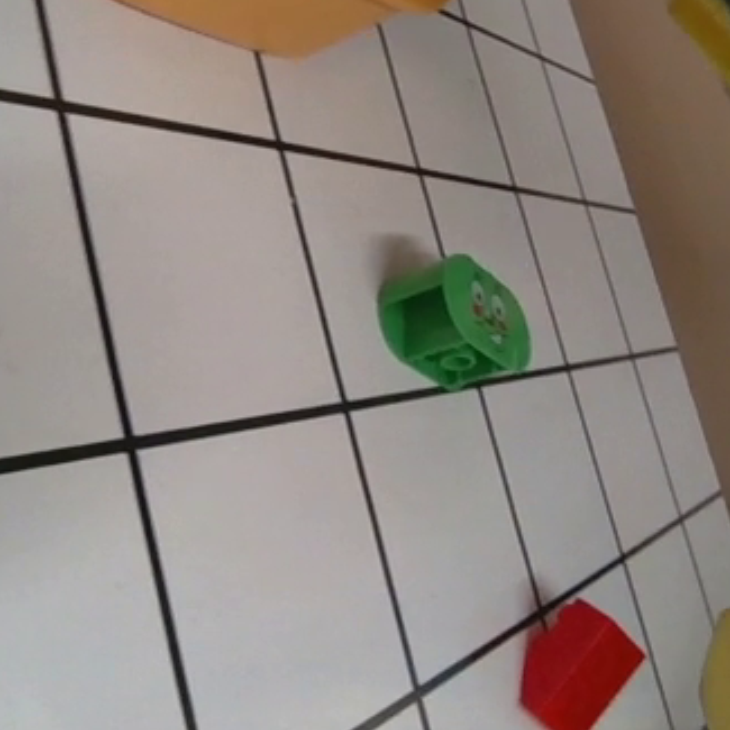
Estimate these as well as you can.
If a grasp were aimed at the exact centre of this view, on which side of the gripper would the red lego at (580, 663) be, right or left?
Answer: Right
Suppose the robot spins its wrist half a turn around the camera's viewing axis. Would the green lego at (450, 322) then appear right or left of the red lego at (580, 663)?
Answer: Right
